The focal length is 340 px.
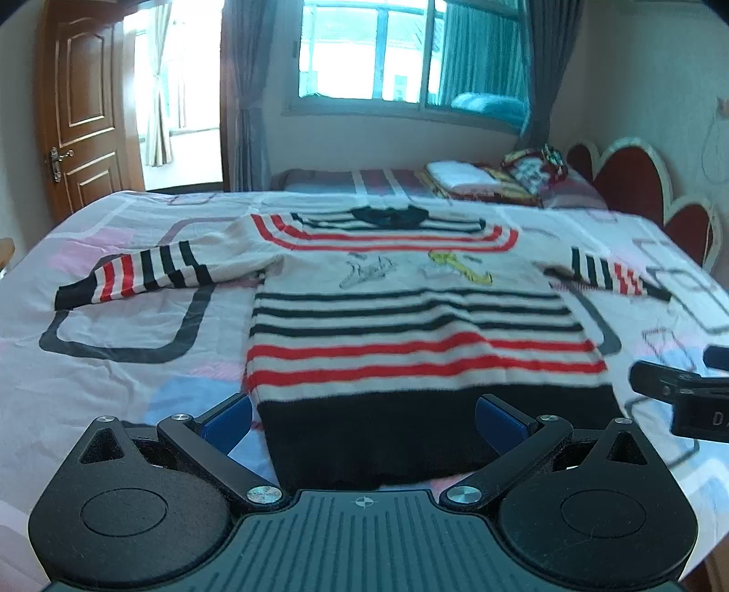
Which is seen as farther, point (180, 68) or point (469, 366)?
point (180, 68)

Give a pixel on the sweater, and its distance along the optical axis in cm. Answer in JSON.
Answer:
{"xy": [410, 328], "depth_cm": 39.3}

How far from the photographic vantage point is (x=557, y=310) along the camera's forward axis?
445 millimetres

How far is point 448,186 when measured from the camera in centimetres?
156.4

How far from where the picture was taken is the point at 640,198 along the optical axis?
1420 mm

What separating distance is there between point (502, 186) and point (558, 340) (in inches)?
56.31

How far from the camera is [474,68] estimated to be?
202.0 cm

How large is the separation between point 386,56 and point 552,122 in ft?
4.127

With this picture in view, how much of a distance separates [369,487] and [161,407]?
206 mm

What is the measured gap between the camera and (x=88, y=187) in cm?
136.2

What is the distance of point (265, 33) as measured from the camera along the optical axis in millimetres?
1358

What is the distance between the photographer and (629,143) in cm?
140.2

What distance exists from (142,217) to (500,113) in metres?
2.583

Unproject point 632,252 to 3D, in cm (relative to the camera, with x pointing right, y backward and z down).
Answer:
(69.3, -68.1, -16.6)

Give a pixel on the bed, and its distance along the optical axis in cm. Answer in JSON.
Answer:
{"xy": [114, 364], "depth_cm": 30.4}

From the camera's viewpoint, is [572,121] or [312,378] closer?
[312,378]

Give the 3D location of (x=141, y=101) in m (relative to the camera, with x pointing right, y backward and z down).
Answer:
(-2.462, -2.541, -2.343)

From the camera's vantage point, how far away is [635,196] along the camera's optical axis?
1.455 m

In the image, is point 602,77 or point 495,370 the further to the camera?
point 602,77
